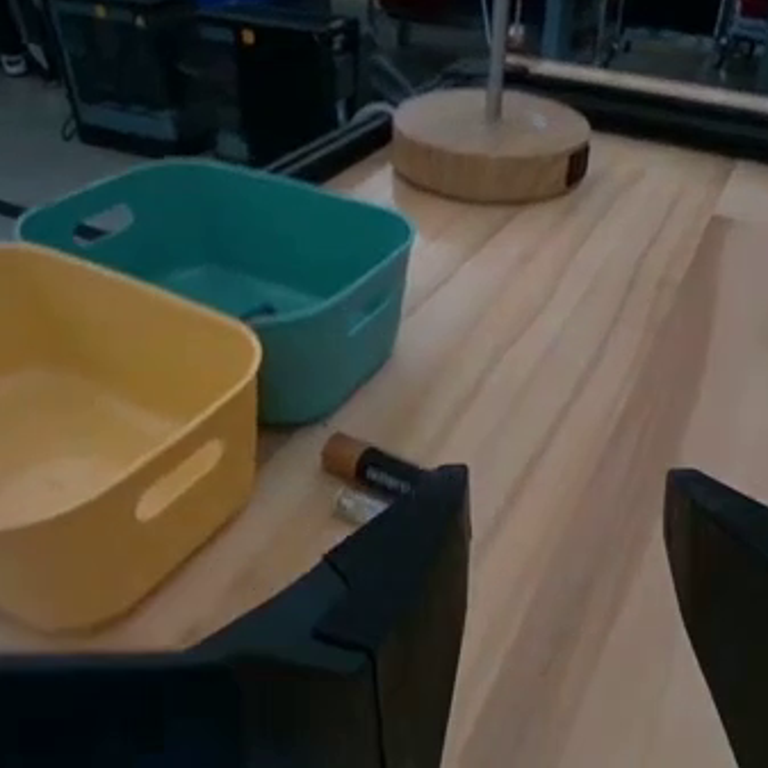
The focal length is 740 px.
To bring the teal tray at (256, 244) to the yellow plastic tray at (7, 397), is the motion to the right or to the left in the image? left
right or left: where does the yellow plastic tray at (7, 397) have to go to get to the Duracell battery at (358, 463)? right
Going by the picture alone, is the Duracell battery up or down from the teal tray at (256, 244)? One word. down
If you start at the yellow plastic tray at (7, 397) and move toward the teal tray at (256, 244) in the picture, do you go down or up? up
